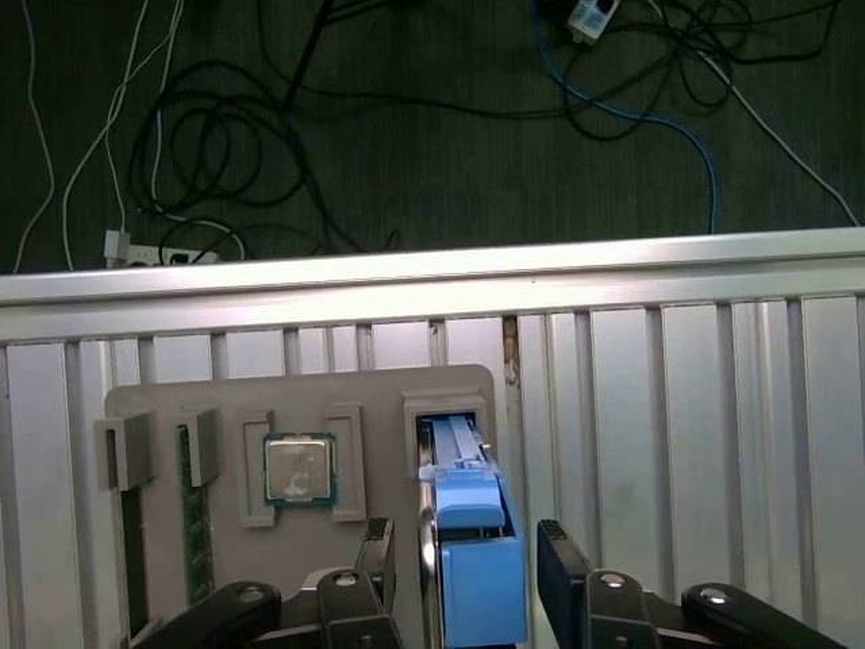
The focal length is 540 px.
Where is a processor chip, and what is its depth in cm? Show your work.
Position in the image: (299, 460)
Edges: (300, 434), (300, 503)
Size in pixels = 503 - 434 = 69 px
Physical size ≈ 3.5 cm
Depth = focal length × physical size / size in pixels = 540 × 3.5 / 69 = 27.4 cm
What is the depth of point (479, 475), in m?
0.153
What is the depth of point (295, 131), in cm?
113.4
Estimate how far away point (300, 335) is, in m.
0.292
